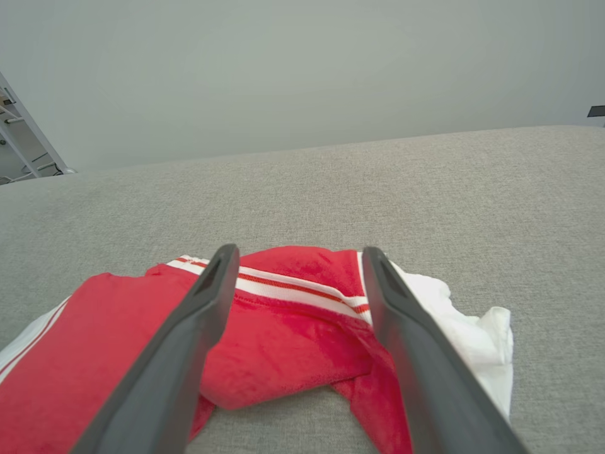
<question>How much extra depth does the surface at (93, 81) have over the surface at (283, 173), in cm? Tell me briefly.</question>
<answer>Roughly 23.0 centimeters.</answer>
<question>Depth estimate for the surface at (518, 130), please. Answer in cm. Tell me briefly.</question>
<answer>The surface at (518, 130) sits about 39.0 centimeters away.</answer>
<question>What's the distance between the surface at (34, 287) and the surface at (518, 130), in cm? Tell me briefly.</question>
<answer>My estimate is 56.0 centimeters.</answer>
<question>Find the depth of the surface at (34, 287). Answer in cm. Tell me briefly.</question>
<answer>Depth: 26.8 centimeters.</answer>
<question>How far away does the surface at (117, 133) sit from the point where this was shot, in cm? Tell me briefly.</question>
<answer>I'd say 66.8 centimeters.</answer>
